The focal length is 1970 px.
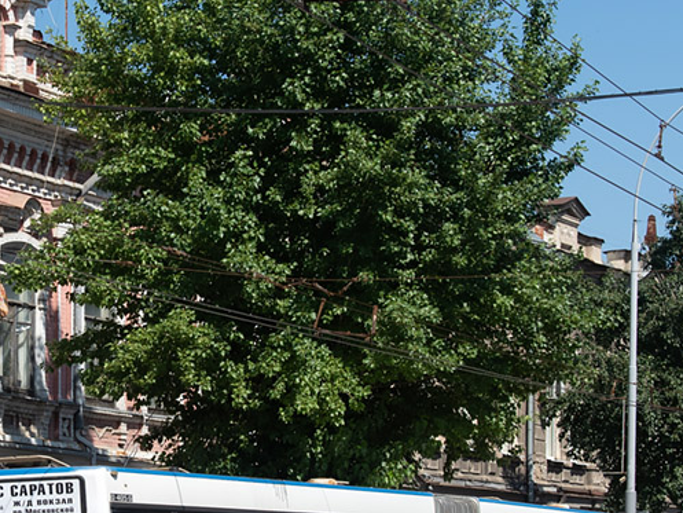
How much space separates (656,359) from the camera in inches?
1740

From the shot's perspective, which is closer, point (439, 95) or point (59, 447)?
point (439, 95)

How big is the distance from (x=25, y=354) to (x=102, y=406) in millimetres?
2223

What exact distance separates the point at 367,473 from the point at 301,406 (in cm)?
301

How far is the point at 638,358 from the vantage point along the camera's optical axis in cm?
4143

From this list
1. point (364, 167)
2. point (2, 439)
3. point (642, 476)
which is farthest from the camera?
point (642, 476)

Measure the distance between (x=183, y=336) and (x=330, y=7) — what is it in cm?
487

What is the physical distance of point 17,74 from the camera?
3242 centimetres

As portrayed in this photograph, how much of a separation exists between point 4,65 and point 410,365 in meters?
9.49

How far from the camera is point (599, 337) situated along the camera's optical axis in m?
46.4

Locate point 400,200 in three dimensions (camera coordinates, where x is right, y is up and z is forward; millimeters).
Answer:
(780, 748, 26439)

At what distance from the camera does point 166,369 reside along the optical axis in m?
27.6

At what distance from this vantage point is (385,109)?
26102 millimetres

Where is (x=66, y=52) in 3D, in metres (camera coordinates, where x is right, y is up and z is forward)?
(-4.28, 3.18, 30.64)

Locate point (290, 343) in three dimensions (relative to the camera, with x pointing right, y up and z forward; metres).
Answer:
(-0.69, -1.18, 26.96)

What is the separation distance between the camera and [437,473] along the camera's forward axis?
1750 inches

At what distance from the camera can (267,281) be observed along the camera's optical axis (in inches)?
1061

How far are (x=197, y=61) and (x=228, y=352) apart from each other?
412 centimetres

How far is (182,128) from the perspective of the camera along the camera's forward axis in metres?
27.4

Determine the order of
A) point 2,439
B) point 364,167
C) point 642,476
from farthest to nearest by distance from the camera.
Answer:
point 642,476 > point 2,439 > point 364,167

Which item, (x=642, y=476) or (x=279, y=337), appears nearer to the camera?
(x=279, y=337)

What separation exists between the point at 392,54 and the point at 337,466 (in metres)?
6.00

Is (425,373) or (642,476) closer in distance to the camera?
(425,373)
